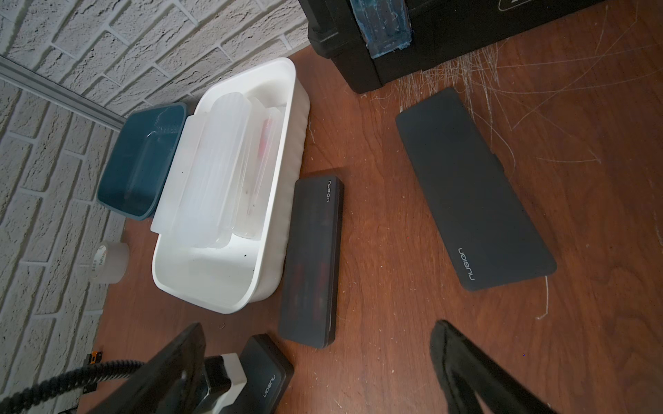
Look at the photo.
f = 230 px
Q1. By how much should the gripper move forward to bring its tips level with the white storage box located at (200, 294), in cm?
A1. 17.8 cm

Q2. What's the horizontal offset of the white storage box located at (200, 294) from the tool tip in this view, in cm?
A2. 17.1 cm to the left

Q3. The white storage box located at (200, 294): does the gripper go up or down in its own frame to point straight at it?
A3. down

